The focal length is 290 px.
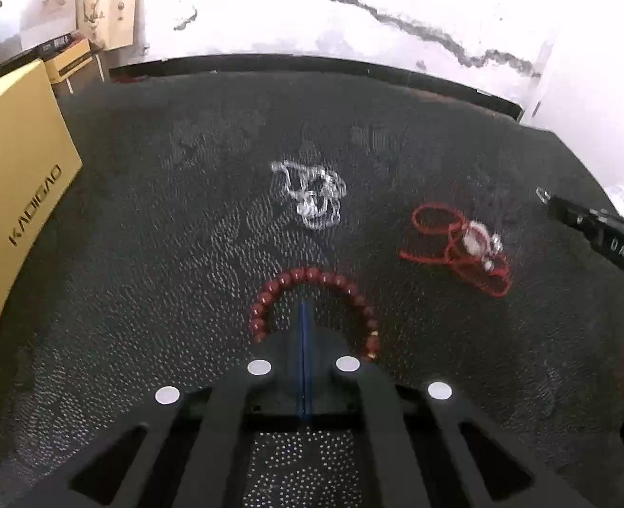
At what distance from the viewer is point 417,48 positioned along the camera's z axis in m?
1.138

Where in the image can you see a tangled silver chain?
(311, 198)

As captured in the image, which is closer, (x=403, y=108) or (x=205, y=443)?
(x=205, y=443)

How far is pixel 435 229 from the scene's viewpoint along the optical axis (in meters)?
0.189

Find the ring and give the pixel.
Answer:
(542, 194)

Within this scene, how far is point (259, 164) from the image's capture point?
0.205 m

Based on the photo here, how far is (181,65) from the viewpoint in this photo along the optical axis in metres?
1.177

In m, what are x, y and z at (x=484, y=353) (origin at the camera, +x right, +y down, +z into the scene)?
(0.102, 0.060, 0.142)

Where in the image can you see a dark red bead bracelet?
(311,274)

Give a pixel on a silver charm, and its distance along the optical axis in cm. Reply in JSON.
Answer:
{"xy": [476, 239], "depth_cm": 17.5}

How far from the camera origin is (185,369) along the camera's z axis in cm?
12.3

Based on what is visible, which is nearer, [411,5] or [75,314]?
[75,314]

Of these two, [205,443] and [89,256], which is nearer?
[205,443]

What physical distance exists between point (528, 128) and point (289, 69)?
126.6cm

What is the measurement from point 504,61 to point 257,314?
185.2 cm

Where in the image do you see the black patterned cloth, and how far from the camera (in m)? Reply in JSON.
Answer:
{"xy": [154, 308], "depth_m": 0.137}

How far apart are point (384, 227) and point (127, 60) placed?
5.660ft

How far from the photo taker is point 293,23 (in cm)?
105.6

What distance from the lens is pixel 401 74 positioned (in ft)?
4.141

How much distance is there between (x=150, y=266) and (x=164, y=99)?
218mm

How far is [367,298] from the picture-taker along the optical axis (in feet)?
0.510

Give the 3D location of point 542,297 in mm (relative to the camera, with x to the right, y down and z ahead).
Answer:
(175, 36, 166)
